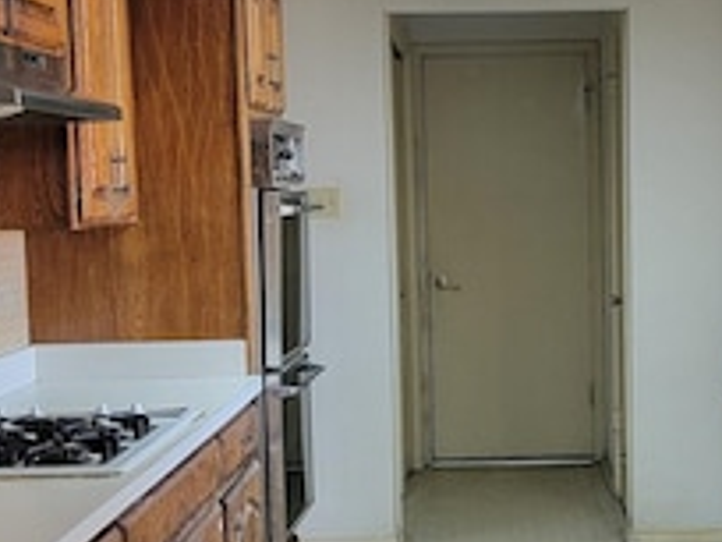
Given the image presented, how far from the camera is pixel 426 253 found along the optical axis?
7.02 m

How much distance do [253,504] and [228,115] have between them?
108cm

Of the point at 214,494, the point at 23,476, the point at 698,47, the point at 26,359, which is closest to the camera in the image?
the point at 23,476

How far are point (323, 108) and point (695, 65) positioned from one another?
53.4 inches

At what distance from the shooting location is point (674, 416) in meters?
5.49

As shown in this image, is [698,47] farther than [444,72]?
No

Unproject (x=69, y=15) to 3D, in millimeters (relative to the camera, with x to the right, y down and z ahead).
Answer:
(-693, -611, 3736)

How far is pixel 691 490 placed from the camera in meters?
5.52

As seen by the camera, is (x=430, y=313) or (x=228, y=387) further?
(x=430, y=313)

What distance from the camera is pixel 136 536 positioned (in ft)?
9.05

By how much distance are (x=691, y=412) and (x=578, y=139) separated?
1.84 metres

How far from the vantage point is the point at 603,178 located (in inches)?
259

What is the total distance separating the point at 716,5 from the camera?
5.34m

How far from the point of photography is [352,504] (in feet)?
18.3

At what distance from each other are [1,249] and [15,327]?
229 mm

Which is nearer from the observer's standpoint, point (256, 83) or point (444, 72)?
point (256, 83)

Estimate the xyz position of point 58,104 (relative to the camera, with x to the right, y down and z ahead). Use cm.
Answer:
(-59, -33, 305)

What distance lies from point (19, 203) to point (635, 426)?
8.93ft

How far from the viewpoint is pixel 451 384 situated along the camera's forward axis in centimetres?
712

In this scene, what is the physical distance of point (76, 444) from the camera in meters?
3.04

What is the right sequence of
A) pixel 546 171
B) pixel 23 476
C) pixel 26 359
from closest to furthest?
1. pixel 23 476
2. pixel 26 359
3. pixel 546 171

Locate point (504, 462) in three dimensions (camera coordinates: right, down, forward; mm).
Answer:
(686, 914, 7112)

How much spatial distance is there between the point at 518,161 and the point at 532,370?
0.99 m
